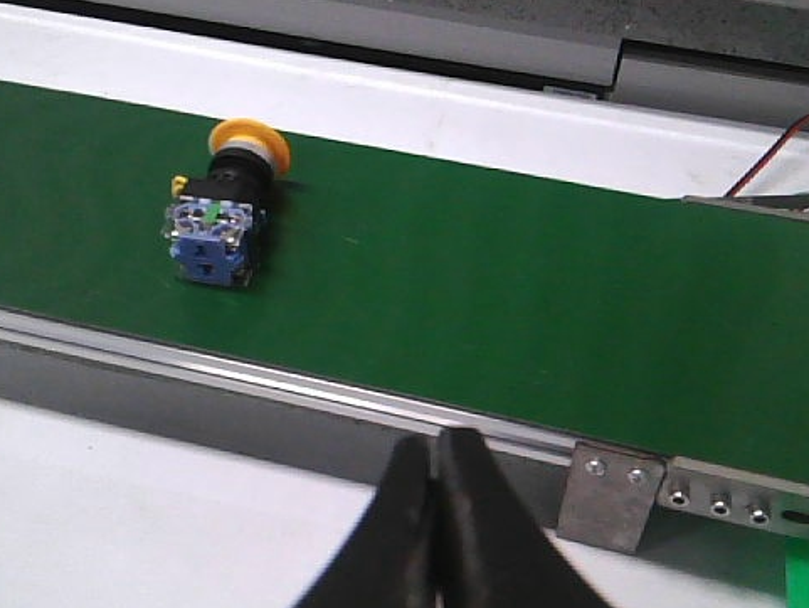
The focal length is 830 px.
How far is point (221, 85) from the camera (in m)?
0.586
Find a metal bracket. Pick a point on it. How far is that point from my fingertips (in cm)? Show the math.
Where the fingertips would meet: pixel (451, 497), depth ≈ 11.7 cm
Metal bracket: pixel (613, 484), depth ≈ 31.8 cm
Ahead = object depth - fingertip depth = 31.8 - 11.7 = 20.1 cm
Right of the fingertips ≈ 6.7 cm
Down from the fingertips ≈ 5.0 cm
Straight-line distance = sqrt(ahead^2 + right^2 + down^2) = sqrt(20.1^2 + 6.7^2 + 5.0^2) = 21.8 cm
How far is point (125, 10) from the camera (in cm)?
63.7
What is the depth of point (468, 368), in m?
0.331
